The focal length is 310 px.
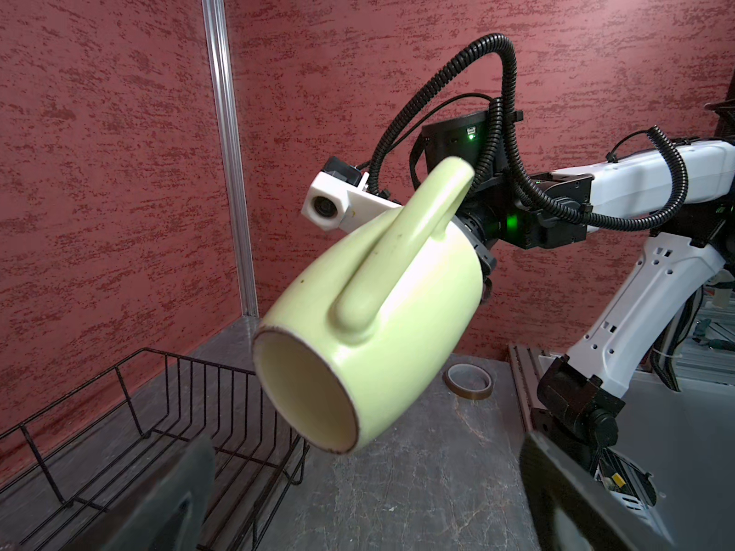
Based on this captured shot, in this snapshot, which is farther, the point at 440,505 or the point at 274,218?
the point at 274,218

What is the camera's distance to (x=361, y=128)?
0.710 meters

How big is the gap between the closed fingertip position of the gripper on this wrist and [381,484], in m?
0.407

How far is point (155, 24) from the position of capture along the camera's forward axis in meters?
0.587

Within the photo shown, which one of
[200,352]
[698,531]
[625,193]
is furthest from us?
[200,352]

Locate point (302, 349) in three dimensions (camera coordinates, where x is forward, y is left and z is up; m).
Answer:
(0.113, 0.024, -0.025)

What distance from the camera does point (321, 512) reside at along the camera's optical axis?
1.311ft

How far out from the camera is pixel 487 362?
699mm

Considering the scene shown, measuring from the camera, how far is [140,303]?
2.025ft

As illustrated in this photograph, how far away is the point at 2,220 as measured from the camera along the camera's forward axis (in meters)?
0.413

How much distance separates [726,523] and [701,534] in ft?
0.154

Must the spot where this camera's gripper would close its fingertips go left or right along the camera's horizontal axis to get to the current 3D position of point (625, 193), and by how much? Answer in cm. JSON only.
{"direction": "right", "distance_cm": 25.6}

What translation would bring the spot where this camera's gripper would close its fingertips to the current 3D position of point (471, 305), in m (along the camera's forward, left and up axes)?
(0.060, -0.052, 0.036)

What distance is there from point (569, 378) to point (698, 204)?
238mm

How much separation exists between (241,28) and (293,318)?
859 millimetres

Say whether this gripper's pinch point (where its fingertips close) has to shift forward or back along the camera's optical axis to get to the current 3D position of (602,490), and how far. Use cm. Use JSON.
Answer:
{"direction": "back", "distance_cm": 2.4}

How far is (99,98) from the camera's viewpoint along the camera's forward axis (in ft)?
1.666

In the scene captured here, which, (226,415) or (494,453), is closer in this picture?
(494,453)

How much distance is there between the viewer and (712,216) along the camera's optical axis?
0.342m

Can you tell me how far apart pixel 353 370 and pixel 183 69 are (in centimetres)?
80.3

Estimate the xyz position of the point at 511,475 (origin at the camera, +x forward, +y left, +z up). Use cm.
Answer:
(44.9, -20.9, -27.0)

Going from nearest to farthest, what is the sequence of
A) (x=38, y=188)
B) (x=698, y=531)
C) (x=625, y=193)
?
1. (x=625, y=193)
2. (x=698, y=531)
3. (x=38, y=188)

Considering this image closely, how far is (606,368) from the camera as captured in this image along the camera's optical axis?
37.9 centimetres

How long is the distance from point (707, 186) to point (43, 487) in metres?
0.877

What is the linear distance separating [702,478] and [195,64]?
115.3 centimetres

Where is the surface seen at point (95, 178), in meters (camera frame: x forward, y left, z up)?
(0.515, 0.456, 0.153)

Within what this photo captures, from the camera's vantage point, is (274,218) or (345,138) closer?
(345,138)
